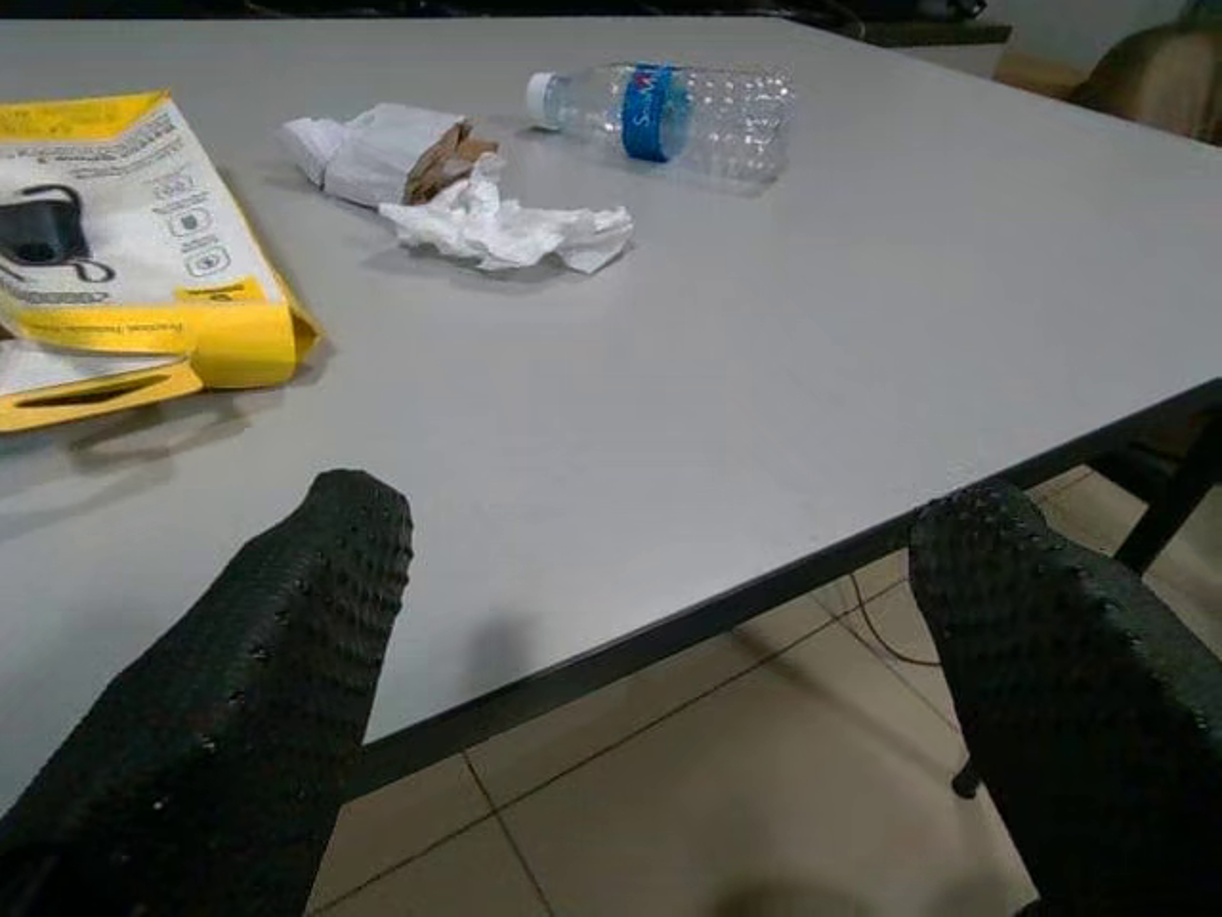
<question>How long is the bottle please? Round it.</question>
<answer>about 15 centimetres</answer>
